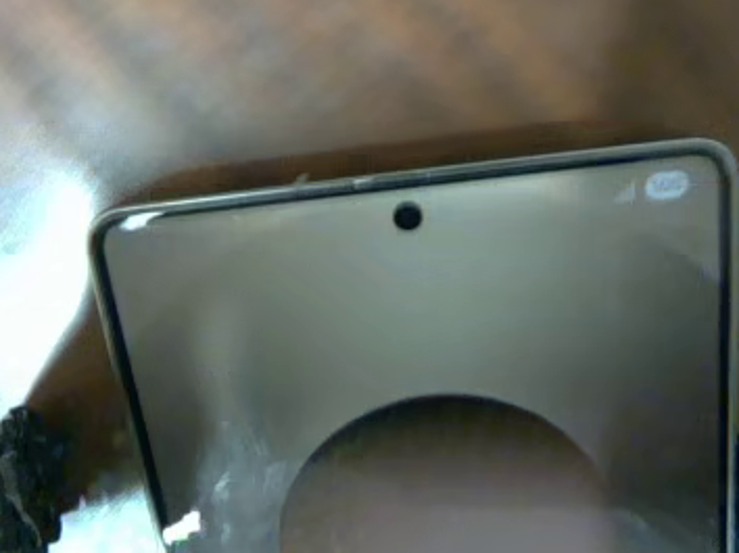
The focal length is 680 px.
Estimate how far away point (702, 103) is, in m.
0.086
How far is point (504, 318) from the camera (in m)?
0.091
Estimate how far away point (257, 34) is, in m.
0.084
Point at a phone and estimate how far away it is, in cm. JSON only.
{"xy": [422, 345], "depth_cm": 9.2}
